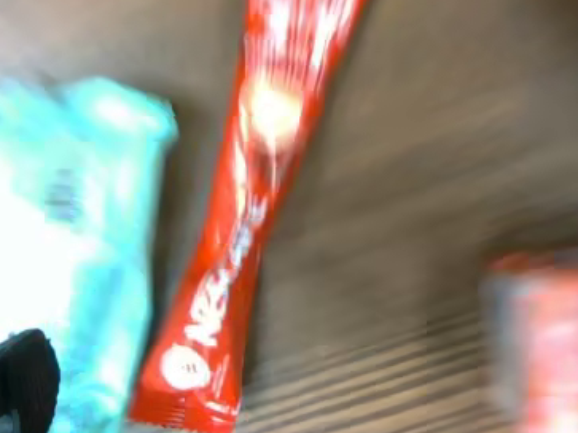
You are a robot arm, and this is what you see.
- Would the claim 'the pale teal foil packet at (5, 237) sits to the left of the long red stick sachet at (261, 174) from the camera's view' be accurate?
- yes
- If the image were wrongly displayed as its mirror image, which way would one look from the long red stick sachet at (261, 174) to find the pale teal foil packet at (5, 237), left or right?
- right
